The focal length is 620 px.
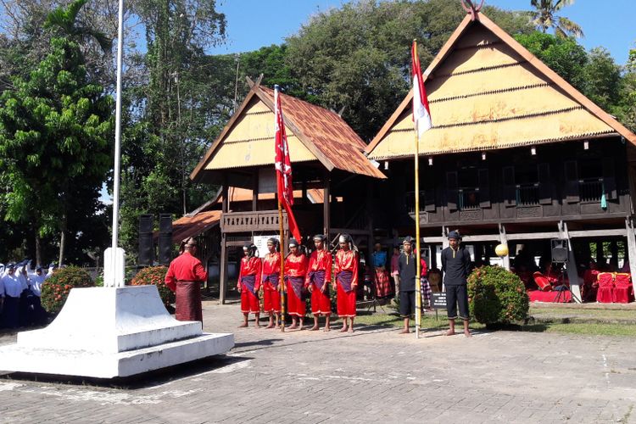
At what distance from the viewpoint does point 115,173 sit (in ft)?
31.6

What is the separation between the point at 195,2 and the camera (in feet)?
117

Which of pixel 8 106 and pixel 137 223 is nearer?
pixel 8 106

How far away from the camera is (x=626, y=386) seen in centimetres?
712

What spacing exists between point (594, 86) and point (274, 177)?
2092 centimetres

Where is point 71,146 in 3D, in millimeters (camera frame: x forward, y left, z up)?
(22719, 9063, 2418)

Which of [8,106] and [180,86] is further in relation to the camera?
[180,86]

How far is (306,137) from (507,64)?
766cm

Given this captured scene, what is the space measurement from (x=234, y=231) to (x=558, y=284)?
37.9 feet

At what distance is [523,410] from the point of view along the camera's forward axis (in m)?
6.15

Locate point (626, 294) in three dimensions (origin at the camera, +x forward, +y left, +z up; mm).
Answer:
(19922, -9944, -2667)

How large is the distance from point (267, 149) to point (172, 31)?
16542mm

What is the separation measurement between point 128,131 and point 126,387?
26478 millimetres

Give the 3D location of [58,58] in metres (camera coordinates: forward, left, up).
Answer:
(24.00, 10.07, 5.98)

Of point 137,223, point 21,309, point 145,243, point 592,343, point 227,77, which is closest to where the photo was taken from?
point 592,343

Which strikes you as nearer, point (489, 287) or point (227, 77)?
point (489, 287)

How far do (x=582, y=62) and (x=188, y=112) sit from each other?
910 inches

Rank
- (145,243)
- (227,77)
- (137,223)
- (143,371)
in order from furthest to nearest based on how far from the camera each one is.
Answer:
(227,77), (137,223), (145,243), (143,371)

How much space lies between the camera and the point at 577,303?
2039 cm

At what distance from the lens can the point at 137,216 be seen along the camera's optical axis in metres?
30.3

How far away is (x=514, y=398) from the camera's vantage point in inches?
261

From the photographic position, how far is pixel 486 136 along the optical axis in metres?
21.3

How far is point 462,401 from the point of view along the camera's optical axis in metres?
6.56
